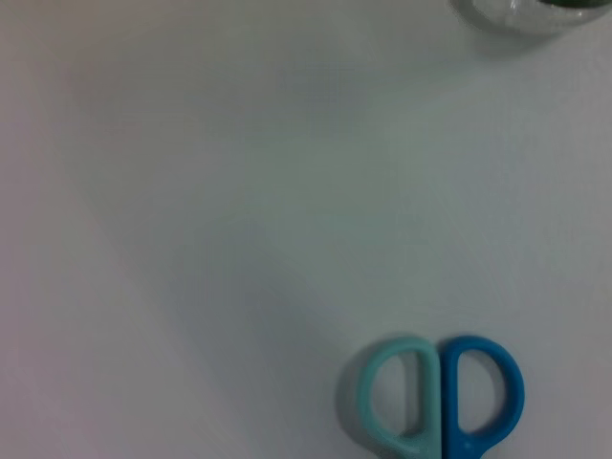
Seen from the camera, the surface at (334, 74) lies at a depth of 188 millimeters.
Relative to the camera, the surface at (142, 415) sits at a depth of 177 millimeters.
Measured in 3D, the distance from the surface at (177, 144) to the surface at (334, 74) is 55 millimeters.
